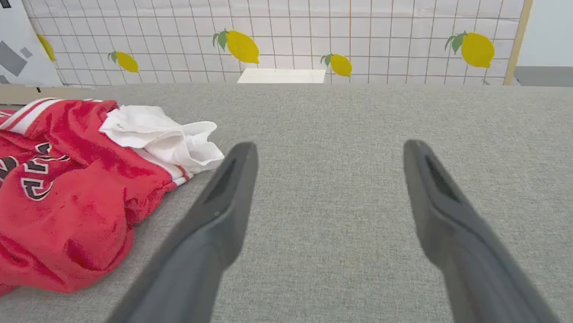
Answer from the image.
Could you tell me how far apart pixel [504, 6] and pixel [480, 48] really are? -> 10.7 centimetres
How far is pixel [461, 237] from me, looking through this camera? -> 7.4 centimetres
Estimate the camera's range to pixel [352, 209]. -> 26.8 centimetres
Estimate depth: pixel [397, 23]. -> 84.4 centimetres
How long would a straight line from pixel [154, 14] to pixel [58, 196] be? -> 80.7 centimetres
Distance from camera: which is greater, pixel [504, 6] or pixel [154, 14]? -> pixel [154, 14]
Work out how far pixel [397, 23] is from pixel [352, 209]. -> 71.6 centimetres
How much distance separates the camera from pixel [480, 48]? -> 84.2 centimetres
